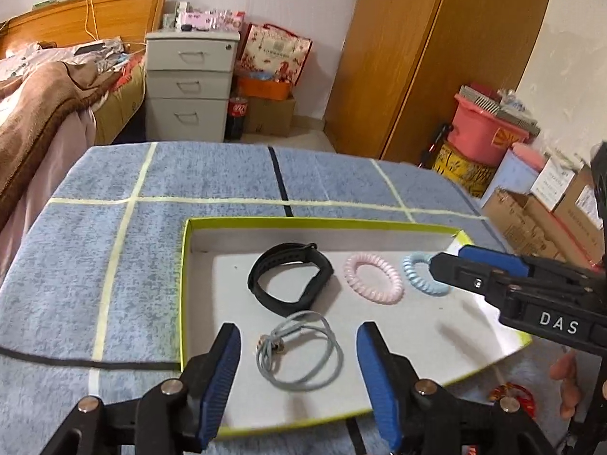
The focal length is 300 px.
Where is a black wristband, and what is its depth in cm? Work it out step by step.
Pixel: (291, 251)
Opposite edges: (260, 256), (318, 294)
Size in the image = sqrt((318 - 260)**2 + (294 - 256)**2) = 69 px
Actual size ~ 5.2 cm
Depth = focal length * actual size / size in the image = 300 * 5.2 / 69 = 22.6 cm
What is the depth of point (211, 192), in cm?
29.0
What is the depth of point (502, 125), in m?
0.812
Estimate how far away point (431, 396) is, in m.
0.071
